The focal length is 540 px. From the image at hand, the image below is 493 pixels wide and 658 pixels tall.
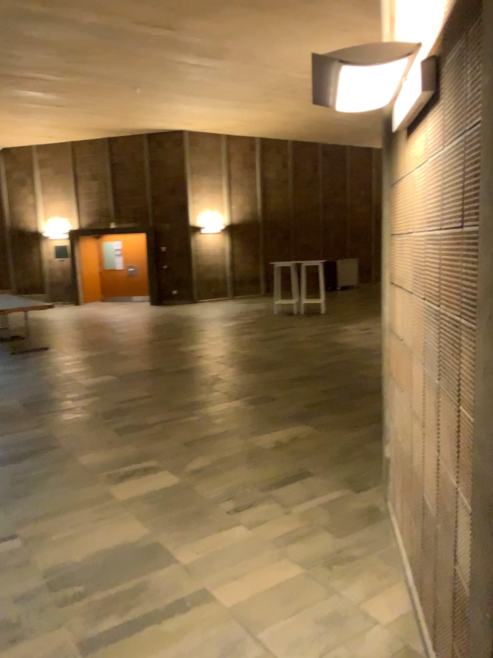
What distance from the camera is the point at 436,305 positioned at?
1.76 meters

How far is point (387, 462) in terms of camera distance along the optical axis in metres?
3.05

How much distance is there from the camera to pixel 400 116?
214cm

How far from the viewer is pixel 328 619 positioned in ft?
7.38

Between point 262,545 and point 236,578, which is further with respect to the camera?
point 262,545

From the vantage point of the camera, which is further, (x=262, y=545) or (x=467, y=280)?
(x=262, y=545)

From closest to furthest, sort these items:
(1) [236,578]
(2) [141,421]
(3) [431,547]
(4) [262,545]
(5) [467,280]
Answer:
1. (5) [467,280]
2. (3) [431,547]
3. (1) [236,578]
4. (4) [262,545]
5. (2) [141,421]

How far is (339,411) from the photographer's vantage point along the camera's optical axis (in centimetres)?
493

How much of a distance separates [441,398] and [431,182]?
2.34 feet

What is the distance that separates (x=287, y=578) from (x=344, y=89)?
6.97 feet

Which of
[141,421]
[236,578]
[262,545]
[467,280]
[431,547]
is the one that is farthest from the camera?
[141,421]

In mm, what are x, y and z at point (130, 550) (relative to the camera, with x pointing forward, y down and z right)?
(2822, 1157, -606)

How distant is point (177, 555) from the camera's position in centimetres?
276

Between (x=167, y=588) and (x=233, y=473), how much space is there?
4.17ft

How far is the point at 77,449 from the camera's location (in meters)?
4.25

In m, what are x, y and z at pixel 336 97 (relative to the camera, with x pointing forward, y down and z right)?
(2.08, -0.88, 0.34)

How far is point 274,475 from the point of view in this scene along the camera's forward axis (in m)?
3.66

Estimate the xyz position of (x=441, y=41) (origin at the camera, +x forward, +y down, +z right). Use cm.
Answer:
(163, -86, 58)

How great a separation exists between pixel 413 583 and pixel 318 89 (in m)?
2.04

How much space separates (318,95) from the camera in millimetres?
2084

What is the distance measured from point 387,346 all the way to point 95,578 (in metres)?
1.87

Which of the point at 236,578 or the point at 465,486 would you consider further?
the point at 236,578

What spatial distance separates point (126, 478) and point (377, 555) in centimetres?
180
